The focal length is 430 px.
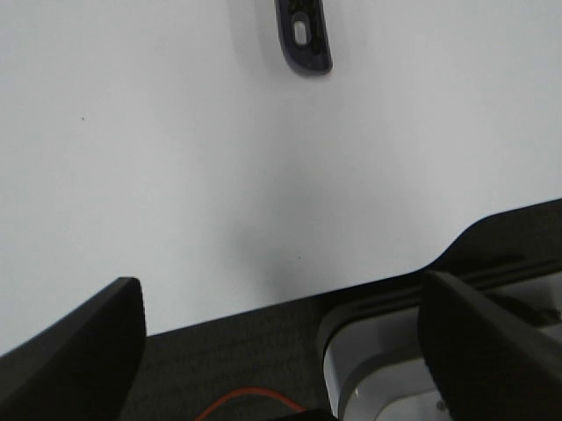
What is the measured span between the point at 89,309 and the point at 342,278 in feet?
0.647

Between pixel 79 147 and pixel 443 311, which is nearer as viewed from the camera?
pixel 443 311

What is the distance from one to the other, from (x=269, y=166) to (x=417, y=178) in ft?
0.313

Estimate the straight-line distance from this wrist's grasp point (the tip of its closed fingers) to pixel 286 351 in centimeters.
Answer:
19.1

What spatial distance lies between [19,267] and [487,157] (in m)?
0.306

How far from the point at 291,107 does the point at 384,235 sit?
10.1 cm

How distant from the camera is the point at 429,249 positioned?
0.279 metres

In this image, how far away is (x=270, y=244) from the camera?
27.3cm

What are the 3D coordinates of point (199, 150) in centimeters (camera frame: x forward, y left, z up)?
(27.6, 5.1, 2.6)

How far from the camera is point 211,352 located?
0.942 feet

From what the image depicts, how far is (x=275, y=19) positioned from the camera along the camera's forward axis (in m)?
0.275

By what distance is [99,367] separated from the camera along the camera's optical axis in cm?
9.2

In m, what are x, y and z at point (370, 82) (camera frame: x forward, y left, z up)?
(0.277, -0.058, 0.069)

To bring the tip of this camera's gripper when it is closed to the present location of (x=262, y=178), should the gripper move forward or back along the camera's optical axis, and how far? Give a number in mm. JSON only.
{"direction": "forward", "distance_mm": 155}

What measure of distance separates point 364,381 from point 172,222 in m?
0.153

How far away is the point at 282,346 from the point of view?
0.962ft

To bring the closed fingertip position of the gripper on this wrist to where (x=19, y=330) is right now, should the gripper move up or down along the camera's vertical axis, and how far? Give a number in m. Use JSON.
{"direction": "down", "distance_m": 0.056}

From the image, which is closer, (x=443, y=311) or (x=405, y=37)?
(x=443, y=311)

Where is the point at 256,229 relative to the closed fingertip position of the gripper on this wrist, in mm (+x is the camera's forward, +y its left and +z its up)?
(153, 14, 8)

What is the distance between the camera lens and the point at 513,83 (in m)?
0.279

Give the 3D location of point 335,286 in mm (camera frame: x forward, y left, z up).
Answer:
(273, -35, -60)

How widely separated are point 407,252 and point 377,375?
7.8 centimetres

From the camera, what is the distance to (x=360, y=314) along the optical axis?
0.281m

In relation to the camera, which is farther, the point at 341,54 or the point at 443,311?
the point at 341,54

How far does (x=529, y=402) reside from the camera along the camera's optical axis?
7.4cm
